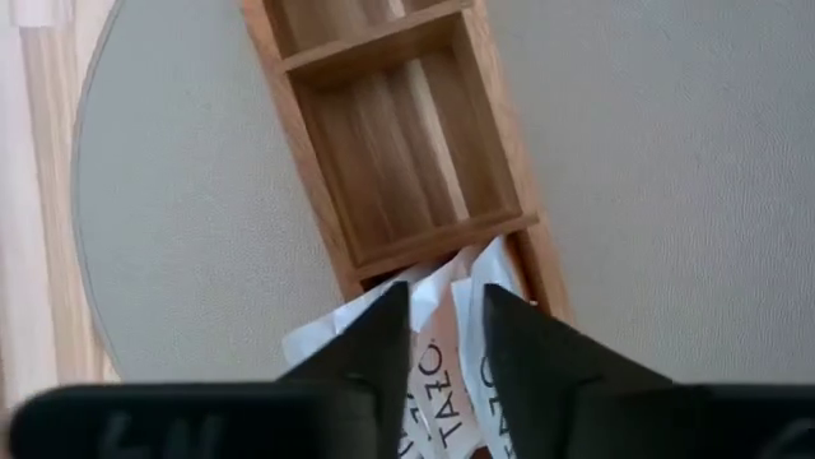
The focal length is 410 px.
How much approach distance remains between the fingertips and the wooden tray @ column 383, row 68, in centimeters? 9.3 cm
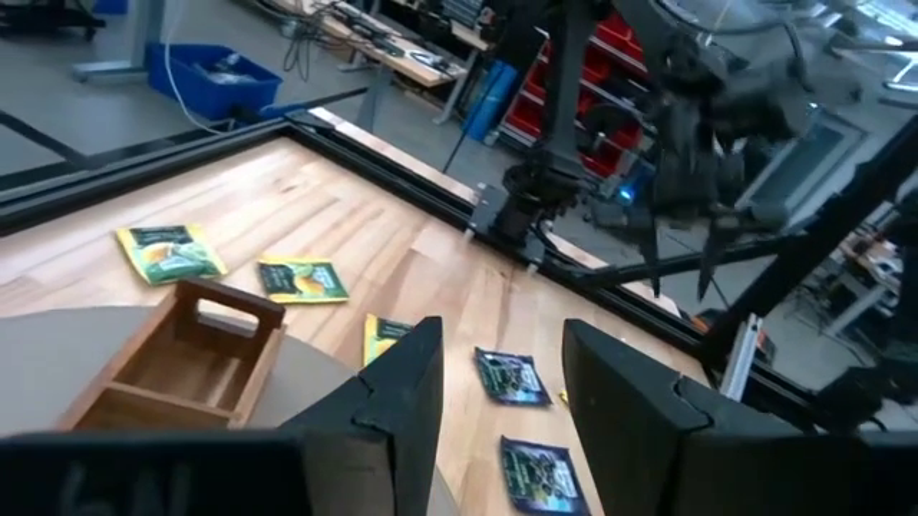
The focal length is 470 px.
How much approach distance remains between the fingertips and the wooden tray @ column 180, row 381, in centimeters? 15.9 cm
